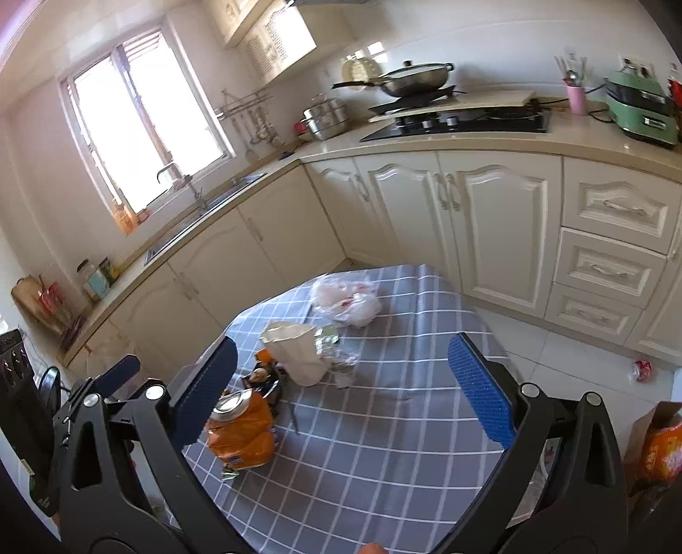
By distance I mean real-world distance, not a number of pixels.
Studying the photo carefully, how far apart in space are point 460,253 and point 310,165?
2.823ft

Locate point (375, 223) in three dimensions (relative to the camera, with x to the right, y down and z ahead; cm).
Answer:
(15.8, -19.4, 126.7)

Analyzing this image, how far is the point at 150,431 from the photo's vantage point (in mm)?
47

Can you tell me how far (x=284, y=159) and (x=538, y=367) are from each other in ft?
5.602

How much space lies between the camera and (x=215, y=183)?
1586 mm

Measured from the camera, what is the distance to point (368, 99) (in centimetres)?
140.5

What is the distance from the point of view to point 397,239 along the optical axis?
1.234 metres

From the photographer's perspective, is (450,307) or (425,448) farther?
(450,307)

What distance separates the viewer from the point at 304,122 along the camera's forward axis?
151.3 centimetres

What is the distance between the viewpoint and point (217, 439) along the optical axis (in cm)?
24.6

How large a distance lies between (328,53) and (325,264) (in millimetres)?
1359

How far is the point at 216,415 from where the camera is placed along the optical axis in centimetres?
24.9

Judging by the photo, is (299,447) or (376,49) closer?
(299,447)

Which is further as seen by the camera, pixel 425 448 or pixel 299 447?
pixel 299 447

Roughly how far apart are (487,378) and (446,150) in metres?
0.809

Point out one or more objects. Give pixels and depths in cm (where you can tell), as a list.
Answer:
- worktop (383,426): 25.2 cm
- floor (576,366)
- beige cup (296,351): 30.5 cm
- shiny foil wrapper (326,338): 38.7 cm
- cupboard doors (489,221): 78.0 cm
- orange can (241,428): 25.3 cm

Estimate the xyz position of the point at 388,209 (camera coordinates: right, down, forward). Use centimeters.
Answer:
(20.2, -23.7, 112.8)

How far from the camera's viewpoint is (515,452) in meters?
0.041
